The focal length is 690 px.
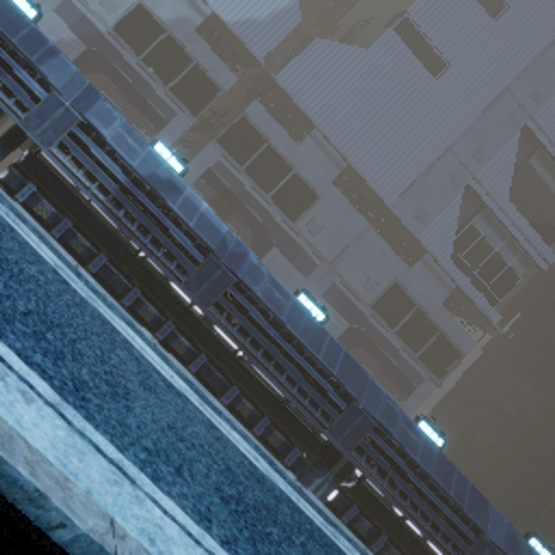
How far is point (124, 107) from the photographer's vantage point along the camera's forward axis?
41.4m

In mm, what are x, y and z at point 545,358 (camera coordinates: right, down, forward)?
(19767, 5320, 58595)

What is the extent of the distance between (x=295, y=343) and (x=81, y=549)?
17.2 meters

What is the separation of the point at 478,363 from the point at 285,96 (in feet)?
103

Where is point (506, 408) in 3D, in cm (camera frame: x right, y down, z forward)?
(1690, 912, 5946)

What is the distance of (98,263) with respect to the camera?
1835cm

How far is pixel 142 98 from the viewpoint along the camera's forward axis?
137ft

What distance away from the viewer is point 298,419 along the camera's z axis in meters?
21.4

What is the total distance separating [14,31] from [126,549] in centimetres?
1565

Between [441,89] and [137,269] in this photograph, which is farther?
[441,89]

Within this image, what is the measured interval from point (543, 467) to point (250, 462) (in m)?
51.1

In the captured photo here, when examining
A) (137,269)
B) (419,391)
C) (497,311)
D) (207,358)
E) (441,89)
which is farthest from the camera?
(497,311)

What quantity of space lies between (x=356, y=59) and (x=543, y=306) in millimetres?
25857

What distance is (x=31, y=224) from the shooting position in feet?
23.5

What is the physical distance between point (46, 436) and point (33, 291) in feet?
6.56

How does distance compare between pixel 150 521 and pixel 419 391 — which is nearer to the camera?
pixel 150 521

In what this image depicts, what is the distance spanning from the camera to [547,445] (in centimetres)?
5513

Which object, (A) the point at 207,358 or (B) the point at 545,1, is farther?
(B) the point at 545,1

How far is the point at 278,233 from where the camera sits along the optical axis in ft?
154

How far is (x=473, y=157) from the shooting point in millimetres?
49962

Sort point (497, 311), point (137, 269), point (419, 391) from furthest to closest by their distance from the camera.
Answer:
point (497, 311) → point (419, 391) → point (137, 269)

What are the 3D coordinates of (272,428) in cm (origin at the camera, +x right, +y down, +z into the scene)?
(-31, 404, 2135)

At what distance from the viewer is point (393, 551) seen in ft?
77.5
